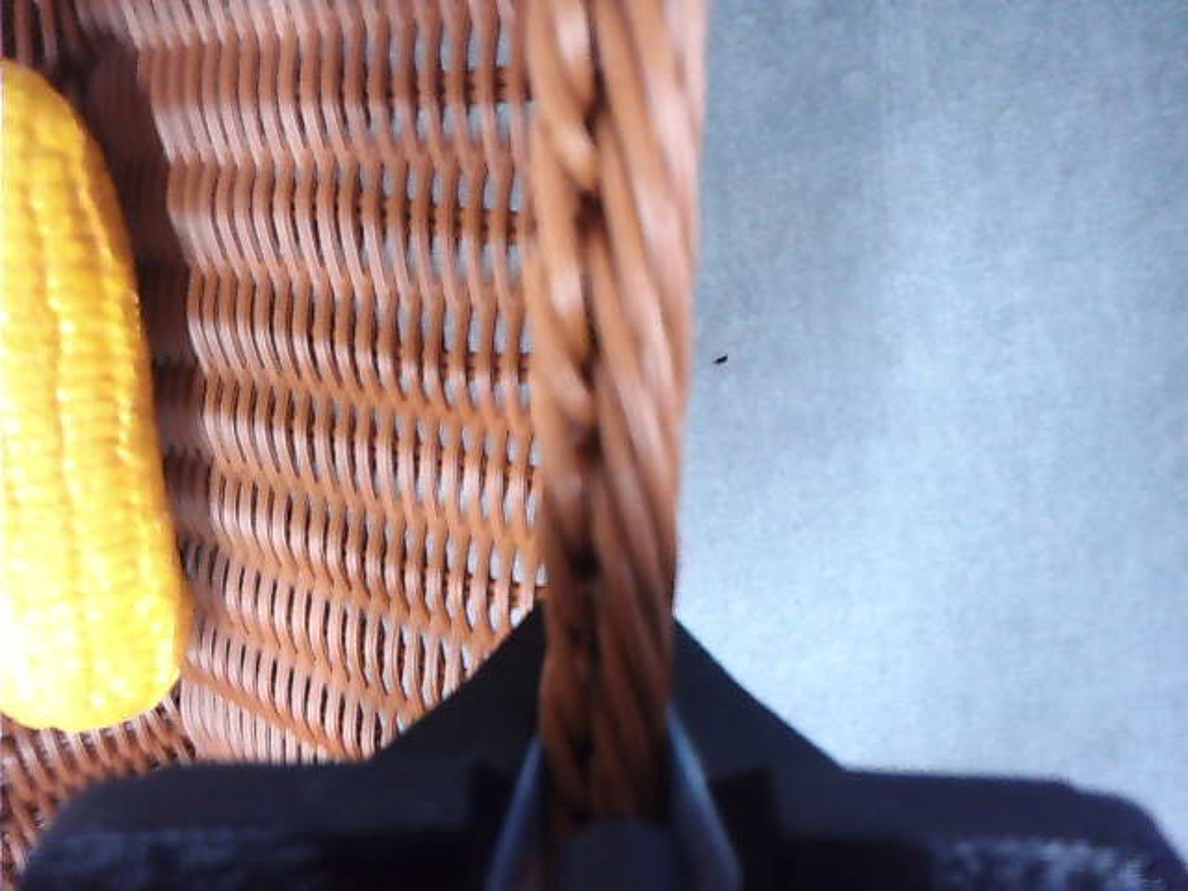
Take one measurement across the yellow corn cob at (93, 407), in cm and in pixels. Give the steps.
Actual size ≈ 13.5 cm
Endpoints: (93, 142), (93, 728)
Apparent size = 728 - 142 = 586 px
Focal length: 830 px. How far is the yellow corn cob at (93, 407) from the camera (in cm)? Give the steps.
Distance from the camera = focal length · actual size / apparent size = 830 · 13.5 / 586 = 19.1 cm
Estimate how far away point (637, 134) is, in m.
0.076
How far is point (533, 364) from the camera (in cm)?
8.5
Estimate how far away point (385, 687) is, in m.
0.189
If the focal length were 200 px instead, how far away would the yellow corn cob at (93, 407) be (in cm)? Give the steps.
Distance from the camera = focal length · actual size / apparent size = 200 · 13.5 / 586 = 4.6 cm
